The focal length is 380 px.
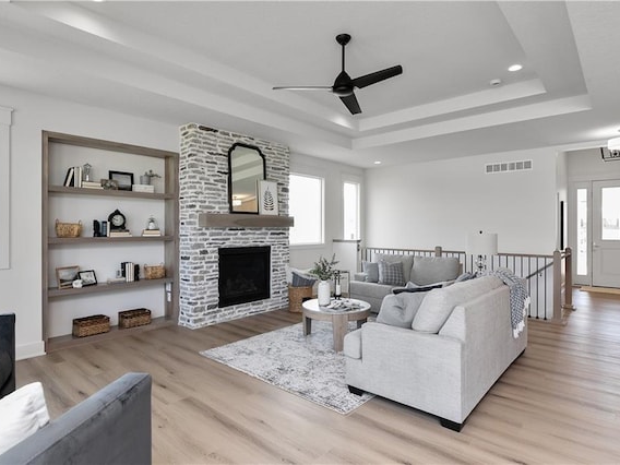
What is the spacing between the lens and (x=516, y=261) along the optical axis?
22.1ft

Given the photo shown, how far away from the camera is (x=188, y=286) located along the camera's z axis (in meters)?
5.21

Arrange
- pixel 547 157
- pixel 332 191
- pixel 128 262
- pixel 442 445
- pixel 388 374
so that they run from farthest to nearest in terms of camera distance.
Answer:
pixel 332 191 > pixel 547 157 > pixel 128 262 > pixel 388 374 > pixel 442 445

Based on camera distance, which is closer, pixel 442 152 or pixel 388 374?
pixel 388 374

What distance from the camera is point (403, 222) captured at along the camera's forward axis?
8.60 m

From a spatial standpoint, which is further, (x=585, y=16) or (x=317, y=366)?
(x=317, y=366)

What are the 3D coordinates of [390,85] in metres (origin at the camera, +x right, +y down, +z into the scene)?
(1.01, -1.86, 4.81)

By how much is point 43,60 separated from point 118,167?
183 centimetres

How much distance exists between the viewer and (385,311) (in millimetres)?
3116

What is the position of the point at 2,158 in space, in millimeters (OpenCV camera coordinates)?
(-3165, -758, 3770)

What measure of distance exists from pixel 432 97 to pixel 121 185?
14.4ft

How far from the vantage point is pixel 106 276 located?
4818 mm

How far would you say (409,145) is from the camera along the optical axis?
6631 millimetres

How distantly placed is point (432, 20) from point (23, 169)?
4342mm

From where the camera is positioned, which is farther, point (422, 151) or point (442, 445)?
point (422, 151)

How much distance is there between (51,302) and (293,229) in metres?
4.20

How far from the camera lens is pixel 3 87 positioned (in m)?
3.79

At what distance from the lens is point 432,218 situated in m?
8.17

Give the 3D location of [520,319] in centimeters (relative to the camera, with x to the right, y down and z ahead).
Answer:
(205, 85, 375)

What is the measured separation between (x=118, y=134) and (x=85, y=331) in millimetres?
2440

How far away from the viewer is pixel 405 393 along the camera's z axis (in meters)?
2.82

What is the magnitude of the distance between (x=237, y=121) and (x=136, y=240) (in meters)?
2.07

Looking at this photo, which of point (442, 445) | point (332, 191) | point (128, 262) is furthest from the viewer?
point (332, 191)
